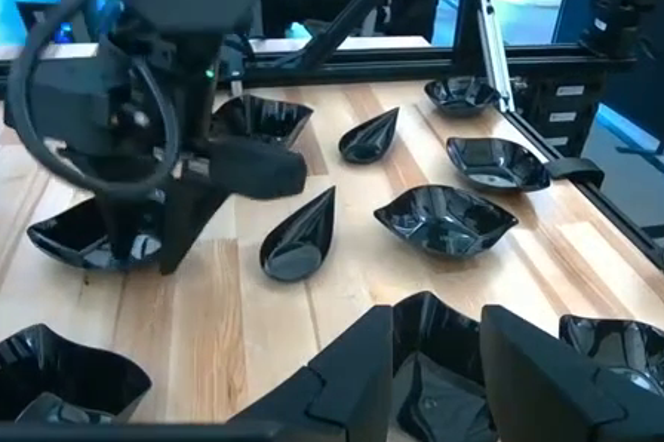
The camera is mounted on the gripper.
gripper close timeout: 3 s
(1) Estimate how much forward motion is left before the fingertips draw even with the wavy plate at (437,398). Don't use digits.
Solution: Thirteen centimetres.
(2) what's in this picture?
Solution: A wooden table with a bunch of shiny black dishes spread across it, with a robot arm over the left side and dark gripper fingers at the bottom edge.
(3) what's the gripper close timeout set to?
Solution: 3 s
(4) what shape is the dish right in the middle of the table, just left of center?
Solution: It's a teardrop, rounded at one end and pointed at the other.
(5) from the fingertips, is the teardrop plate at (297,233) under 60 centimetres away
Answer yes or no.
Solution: Yes.
